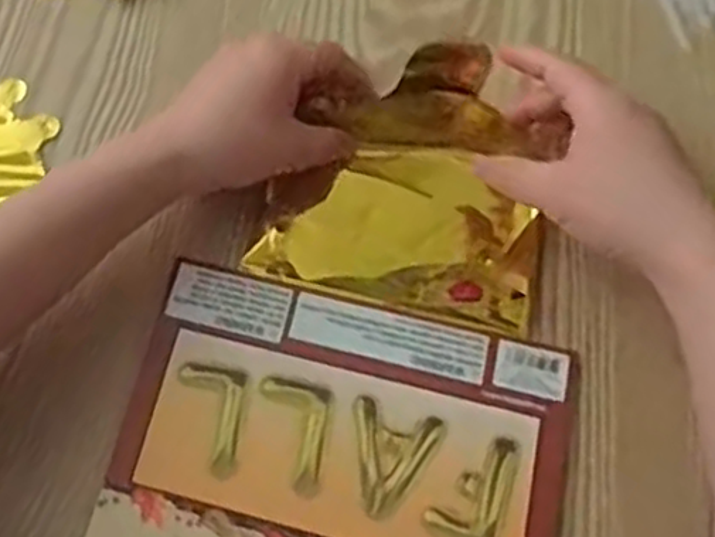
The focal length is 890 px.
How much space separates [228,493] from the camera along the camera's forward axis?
15.45 inches

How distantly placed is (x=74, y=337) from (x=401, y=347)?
154 millimetres

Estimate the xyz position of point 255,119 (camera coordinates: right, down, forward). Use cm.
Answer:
(-4.7, -6.7, 39.9)

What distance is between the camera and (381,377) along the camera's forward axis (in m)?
0.42

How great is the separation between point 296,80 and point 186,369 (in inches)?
5.64

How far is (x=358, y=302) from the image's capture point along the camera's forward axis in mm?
432

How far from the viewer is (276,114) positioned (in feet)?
1.34

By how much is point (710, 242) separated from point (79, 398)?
10.87 inches

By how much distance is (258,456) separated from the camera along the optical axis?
0.40 meters

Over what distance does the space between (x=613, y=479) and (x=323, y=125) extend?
0.20 metres

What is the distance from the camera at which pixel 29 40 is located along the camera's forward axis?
0.47 meters

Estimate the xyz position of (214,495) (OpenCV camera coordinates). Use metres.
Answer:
(-0.064, 0.099, 0.392)

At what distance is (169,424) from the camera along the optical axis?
15.74 inches

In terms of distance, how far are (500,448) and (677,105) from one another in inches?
8.13

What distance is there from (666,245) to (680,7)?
19.0 centimetres

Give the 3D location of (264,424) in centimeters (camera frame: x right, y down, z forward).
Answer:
(-4.4, 7.0, 40.5)

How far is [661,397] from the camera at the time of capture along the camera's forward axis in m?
0.43

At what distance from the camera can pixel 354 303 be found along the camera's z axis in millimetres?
432
